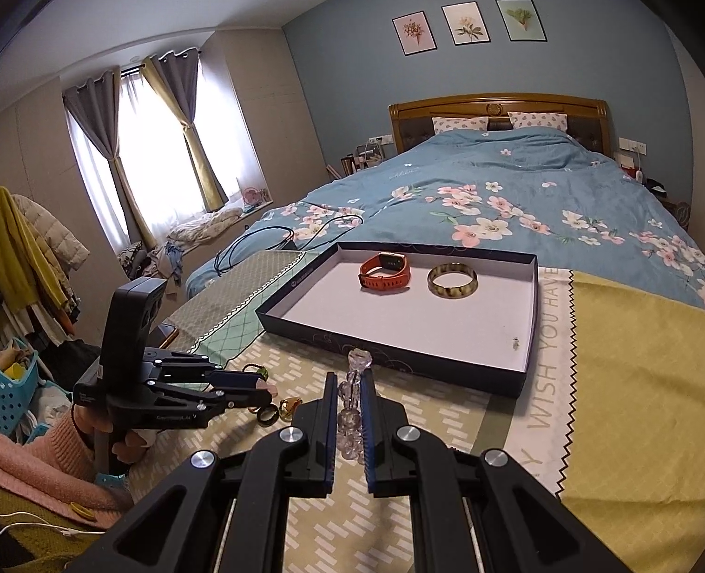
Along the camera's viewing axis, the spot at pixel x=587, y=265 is 0.408 m out.
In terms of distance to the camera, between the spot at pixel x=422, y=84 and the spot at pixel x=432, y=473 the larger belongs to the spot at pixel x=422, y=84.
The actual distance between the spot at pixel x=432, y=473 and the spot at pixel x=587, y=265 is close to 0.562 m.
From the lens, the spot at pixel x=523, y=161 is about 1.222 m away.
